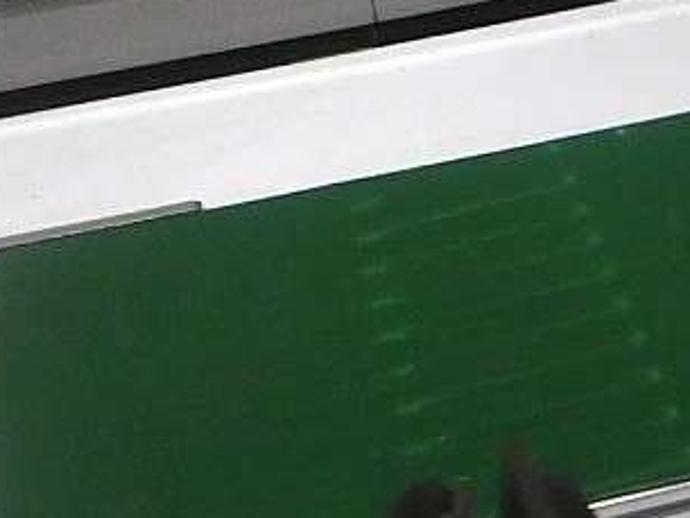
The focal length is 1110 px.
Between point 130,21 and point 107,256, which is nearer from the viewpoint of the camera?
point 107,256

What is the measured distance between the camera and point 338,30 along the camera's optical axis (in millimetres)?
571

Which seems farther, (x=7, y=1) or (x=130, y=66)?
(x=130, y=66)

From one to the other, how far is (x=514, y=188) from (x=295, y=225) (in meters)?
0.08

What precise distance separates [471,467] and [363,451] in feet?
0.11

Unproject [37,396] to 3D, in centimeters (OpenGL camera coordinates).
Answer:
(-9.4, -4.3, -35.7)

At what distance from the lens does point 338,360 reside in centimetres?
34.9

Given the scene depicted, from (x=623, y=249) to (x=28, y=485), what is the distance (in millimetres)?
197

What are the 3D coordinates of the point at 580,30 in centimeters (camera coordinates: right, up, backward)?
(11.9, 11.6, -55.8)

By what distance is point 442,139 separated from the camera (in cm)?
51.7

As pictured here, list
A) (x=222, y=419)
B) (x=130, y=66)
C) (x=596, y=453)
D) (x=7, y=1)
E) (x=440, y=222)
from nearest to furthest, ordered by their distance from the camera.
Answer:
1. (x=596, y=453)
2. (x=222, y=419)
3. (x=440, y=222)
4. (x=7, y=1)
5. (x=130, y=66)

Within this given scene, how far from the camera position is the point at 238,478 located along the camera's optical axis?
32.5 cm

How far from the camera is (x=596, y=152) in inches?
15.48

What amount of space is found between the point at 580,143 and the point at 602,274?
0.06m

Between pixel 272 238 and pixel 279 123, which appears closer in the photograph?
pixel 272 238

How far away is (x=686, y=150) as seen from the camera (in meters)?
0.39

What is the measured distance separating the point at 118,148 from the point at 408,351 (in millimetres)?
247

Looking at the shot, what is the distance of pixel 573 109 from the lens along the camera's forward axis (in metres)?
0.52

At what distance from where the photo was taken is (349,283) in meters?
0.37

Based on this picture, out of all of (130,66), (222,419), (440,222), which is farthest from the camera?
(130,66)

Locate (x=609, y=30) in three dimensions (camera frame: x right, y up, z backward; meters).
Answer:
(0.134, 0.116, -0.554)

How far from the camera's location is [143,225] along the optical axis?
403 millimetres

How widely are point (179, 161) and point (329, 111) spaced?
0.07m
